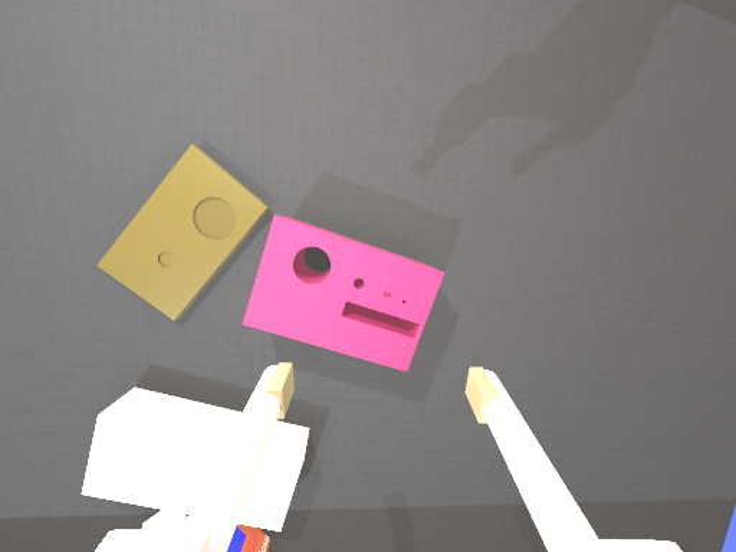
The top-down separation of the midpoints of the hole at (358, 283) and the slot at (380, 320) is 41 mm.
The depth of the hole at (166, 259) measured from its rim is 3 mm.
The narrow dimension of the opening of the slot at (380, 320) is 15 mm.
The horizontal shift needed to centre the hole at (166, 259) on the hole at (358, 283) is 205 mm.
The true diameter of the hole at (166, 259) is 17 mm.
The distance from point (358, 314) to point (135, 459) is 279 mm.
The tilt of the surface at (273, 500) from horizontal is 0°.
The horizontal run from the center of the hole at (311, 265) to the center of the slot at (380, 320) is 82 mm.
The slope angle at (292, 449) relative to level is 90°.
